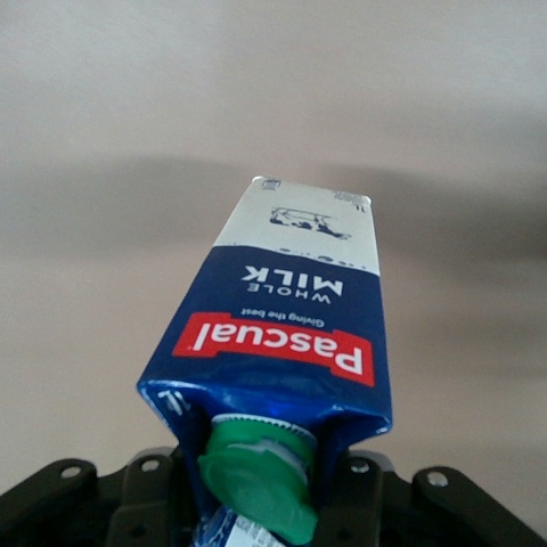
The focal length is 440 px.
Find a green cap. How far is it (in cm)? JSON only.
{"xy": [255, 474], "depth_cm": 10.8}
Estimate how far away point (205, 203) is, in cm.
44.7
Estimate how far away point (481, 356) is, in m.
0.534
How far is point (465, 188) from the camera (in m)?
0.446
